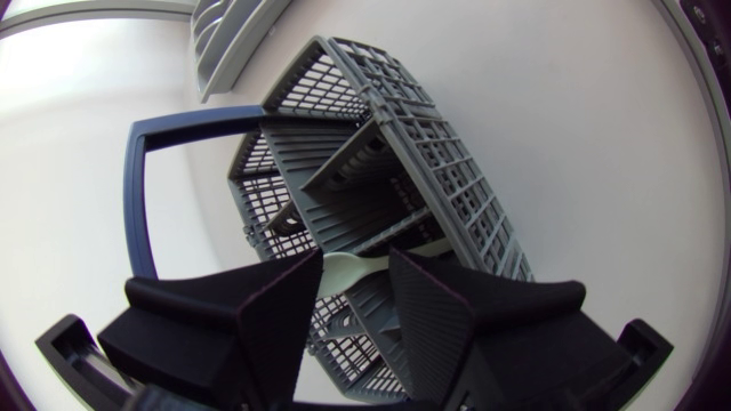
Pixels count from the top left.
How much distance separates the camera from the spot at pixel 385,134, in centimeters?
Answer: The spot at pixel 385,134 sits about 10.8 cm away.
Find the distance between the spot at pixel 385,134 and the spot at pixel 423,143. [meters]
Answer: They're about 0.020 m apart.
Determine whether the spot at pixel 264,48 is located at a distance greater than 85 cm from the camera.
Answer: No
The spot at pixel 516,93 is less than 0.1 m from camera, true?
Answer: No
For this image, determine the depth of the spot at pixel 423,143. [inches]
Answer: Its depth is about 4.6 in.
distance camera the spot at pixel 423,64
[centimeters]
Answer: 20.6 cm, roughly.
